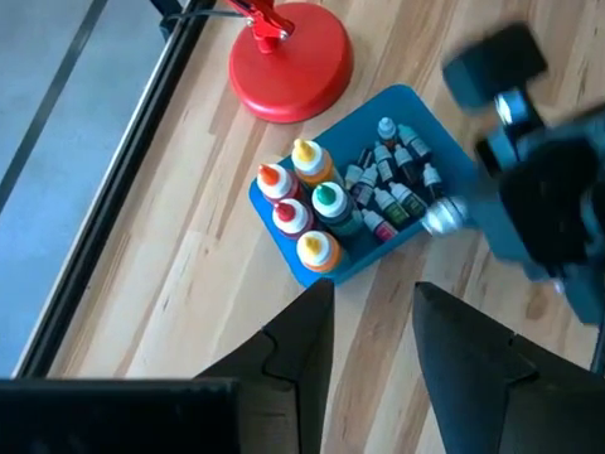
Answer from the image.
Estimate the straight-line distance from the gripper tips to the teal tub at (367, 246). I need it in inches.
12.1
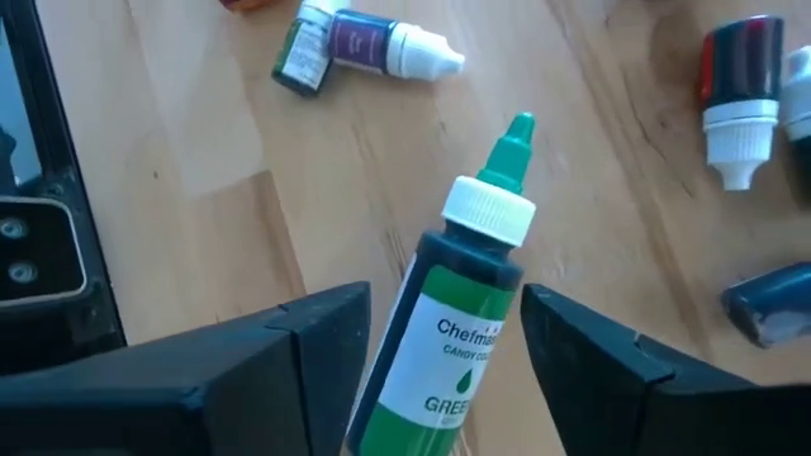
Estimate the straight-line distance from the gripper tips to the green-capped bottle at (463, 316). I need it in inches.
0.4
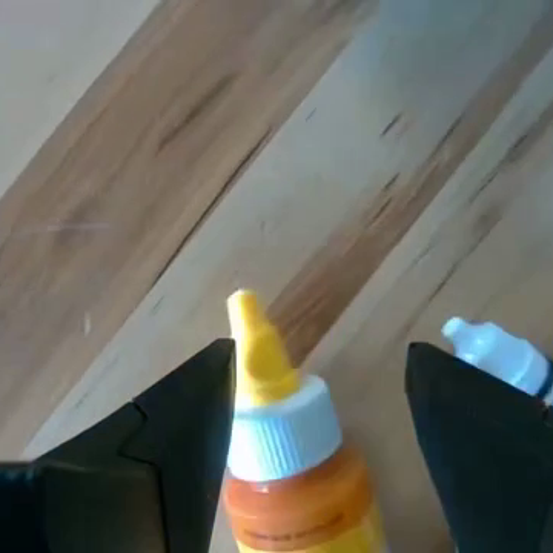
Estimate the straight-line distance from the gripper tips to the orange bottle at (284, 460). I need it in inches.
0.9
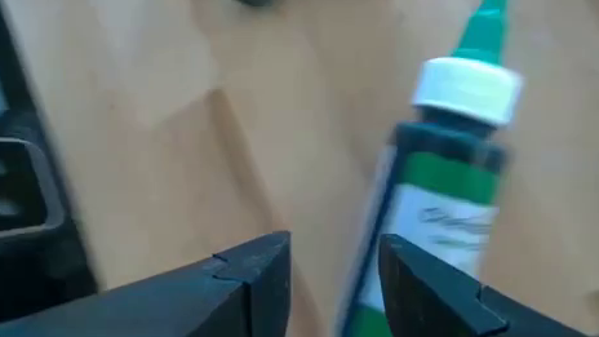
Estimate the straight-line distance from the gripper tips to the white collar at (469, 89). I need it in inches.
2.1
